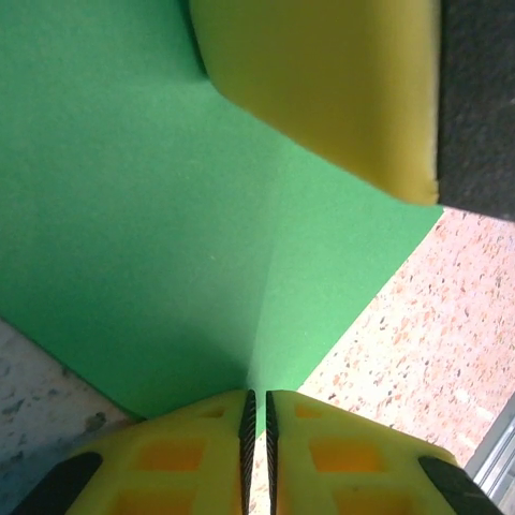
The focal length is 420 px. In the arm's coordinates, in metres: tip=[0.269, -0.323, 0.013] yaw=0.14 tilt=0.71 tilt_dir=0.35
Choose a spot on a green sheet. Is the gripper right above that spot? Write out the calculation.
Green sheet: at (182, 254)
Where the gripper would land: (250, 404)
Error right in the picture ≈ -0.016 m
Error up in the picture ≈ 0.040 m
Picture right, in the arm's axes = (cos(yaw), sin(yaw)) = (cos(0.14), sin(0.14)) = (0.990, 0.140)
Picture up, in the arm's axes = (-sin(yaw), cos(yaw)) = (-0.140, 0.990)
Move = error right × picture right + error up × picture up = -0.016 × (0.990, 0.140) + 0.040 × (-0.140, 0.990) = (-0.021, 0.037) m
New position = tip + move = (0.269, -0.323) + (-0.021, 0.037) = (0.248, -0.286) m
Length of the move = √((-0.021)² + 0.037²) = 0.043 m
Lined up (within 0.02 m)? 0.043 ≥ 0.02, so no
